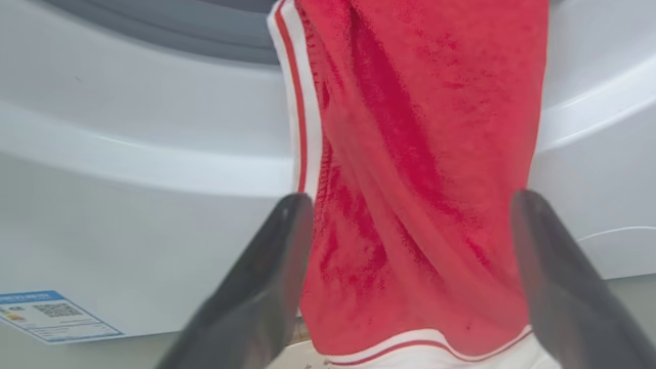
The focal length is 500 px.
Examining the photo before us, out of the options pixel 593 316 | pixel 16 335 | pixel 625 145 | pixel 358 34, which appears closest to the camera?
pixel 593 316

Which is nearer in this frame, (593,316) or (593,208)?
(593,316)

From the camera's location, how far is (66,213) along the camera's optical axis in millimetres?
313

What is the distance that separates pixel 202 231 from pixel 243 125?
87 millimetres

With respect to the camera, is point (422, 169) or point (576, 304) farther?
point (422, 169)

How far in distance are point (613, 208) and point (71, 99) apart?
1.078 ft

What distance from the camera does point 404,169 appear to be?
218 mm

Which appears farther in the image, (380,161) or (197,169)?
(197,169)

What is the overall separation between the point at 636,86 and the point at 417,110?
0.435 feet

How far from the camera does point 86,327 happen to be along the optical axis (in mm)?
467

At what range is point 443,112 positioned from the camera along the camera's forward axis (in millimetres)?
203

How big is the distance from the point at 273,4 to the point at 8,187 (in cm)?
17.0

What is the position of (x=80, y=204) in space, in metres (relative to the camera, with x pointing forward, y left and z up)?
(0.304, 0.133, -0.011)

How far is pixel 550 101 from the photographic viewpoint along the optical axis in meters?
0.26

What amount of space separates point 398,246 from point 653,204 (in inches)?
8.11

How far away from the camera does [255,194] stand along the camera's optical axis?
301mm

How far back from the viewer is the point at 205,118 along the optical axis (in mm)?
277

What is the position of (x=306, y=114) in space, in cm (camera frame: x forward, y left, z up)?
(23.8, 0.9, 3.2)

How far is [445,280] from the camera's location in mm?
250

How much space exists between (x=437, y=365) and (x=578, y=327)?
0.873 feet

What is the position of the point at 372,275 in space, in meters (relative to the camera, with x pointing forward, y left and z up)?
(0.309, -0.028, -0.055)

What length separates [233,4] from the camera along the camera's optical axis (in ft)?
0.75

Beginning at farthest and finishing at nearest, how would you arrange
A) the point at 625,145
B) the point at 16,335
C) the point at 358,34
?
the point at 16,335 > the point at 625,145 > the point at 358,34
